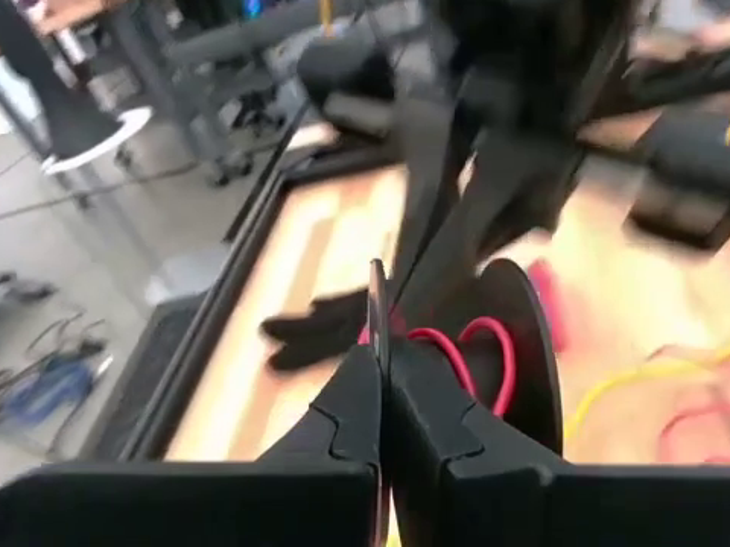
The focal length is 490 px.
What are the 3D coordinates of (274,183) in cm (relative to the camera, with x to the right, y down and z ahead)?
(-11.4, -11.3, 61.5)

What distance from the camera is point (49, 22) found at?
215.6cm

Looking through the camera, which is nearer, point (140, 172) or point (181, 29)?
point (181, 29)

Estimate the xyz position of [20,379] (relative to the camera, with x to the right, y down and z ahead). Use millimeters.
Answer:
(-1359, 417, 1847)

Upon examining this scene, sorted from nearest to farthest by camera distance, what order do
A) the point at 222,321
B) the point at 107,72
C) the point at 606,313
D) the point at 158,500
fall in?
the point at 158,500 → the point at 606,313 → the point at 222,321 → the point at 107,72

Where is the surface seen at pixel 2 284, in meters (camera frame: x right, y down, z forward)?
(-1.848, 0.058, 2.385)

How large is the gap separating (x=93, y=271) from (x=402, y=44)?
1.788 metres

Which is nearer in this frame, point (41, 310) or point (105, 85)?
point (41, 310)

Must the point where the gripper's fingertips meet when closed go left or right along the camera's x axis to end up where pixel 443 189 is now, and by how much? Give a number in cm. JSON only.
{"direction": "right", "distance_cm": 2.6}

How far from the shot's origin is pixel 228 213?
2.352m

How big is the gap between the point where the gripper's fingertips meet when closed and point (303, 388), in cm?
27.2

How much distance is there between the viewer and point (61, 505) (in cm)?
3.3

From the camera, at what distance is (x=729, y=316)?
0.308 m

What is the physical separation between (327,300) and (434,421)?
35.0 cm

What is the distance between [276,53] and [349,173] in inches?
86.26

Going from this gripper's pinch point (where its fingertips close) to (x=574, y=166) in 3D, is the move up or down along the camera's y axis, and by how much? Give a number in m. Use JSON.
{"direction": "up", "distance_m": 0.059}

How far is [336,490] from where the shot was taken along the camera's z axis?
3.4 centimetres

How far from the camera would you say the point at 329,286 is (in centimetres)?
45.5

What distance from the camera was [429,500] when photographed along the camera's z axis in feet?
0.223

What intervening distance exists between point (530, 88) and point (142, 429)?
34.7 centimetres

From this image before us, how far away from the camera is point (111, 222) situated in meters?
2.751

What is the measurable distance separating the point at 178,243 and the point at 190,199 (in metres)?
0.448

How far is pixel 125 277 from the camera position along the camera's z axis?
220.7cm

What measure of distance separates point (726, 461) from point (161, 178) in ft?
10.608

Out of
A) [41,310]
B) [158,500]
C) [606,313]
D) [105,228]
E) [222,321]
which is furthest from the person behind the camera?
[105,228]

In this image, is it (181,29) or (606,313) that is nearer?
(606,313)

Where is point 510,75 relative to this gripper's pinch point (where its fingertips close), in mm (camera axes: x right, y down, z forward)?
(51, -96, 82)
